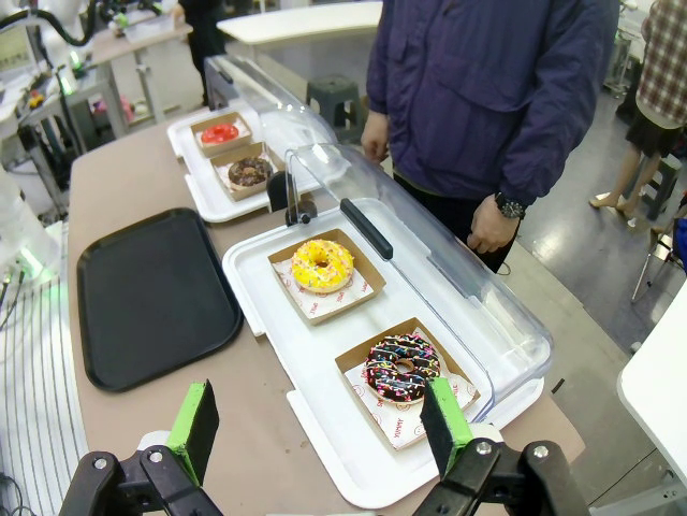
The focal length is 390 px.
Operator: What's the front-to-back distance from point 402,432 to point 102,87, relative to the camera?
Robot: approximately 110.6 centimetres
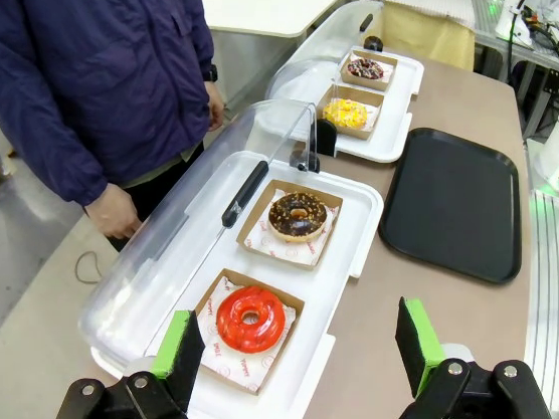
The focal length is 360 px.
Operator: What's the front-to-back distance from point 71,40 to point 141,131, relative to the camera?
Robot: approximately 17.1 centimetres
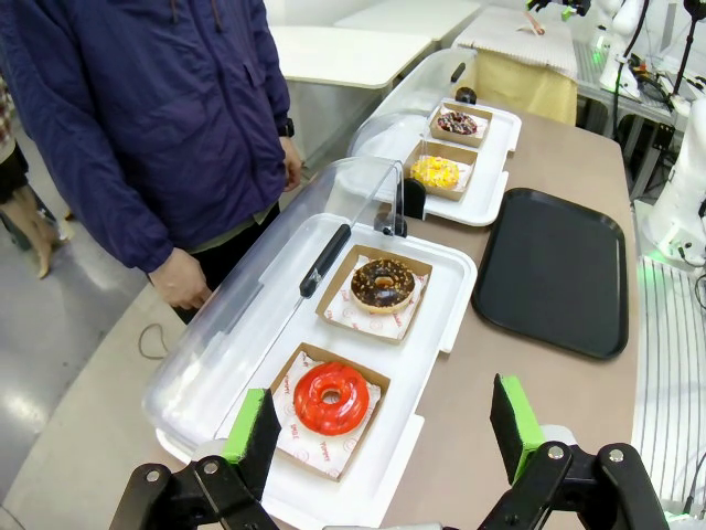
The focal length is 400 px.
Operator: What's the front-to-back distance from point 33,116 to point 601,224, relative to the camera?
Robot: approximately 30.4 centimetres
